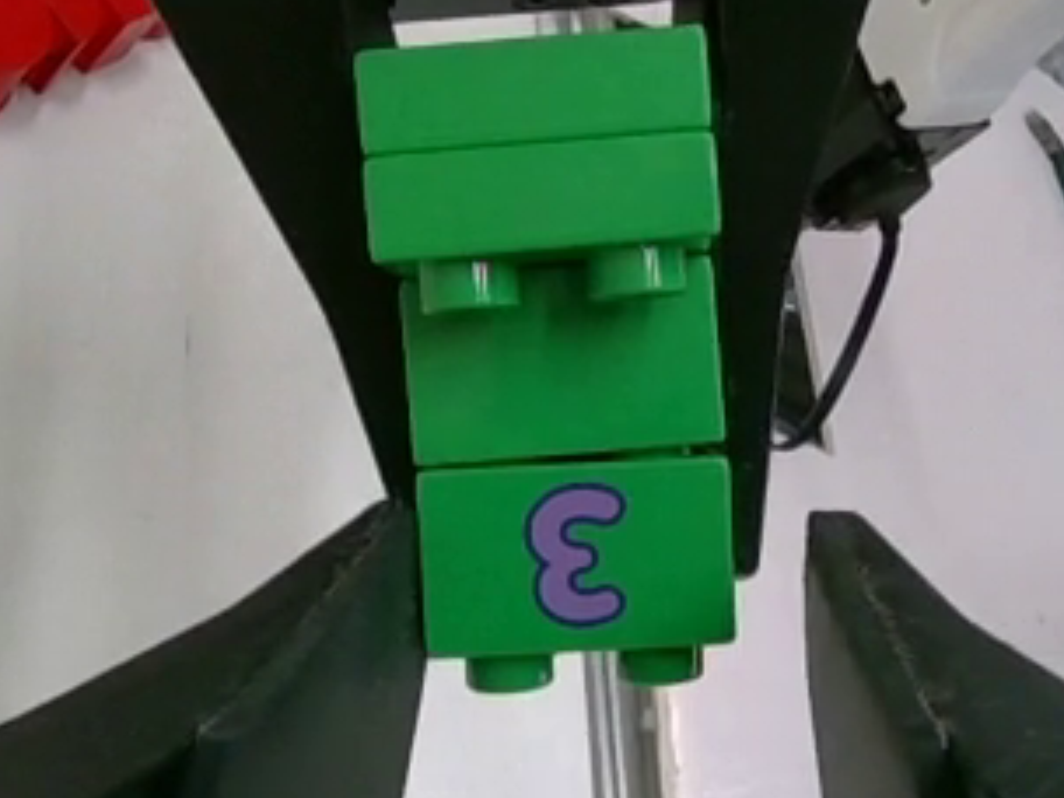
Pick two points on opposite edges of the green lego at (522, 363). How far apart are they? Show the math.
Actual size ≈ 3.1 cm
Edges: (409, 372), (717, 350)
Apparent size = √((717 - 409)² + (372 - 350)²) = 309 px
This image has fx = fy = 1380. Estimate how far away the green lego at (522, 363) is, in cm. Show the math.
Depth = focal length · actual size / apparent size = 1380 · 3.1 / 309 = 13.8 cm
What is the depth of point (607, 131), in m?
0.125
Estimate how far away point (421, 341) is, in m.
0.137
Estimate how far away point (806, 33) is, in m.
0.133
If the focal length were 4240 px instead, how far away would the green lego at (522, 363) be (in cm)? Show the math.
Depth = focal length · actual size / apparent size = 4240 · 3.1 / 309 = 42.5 cm
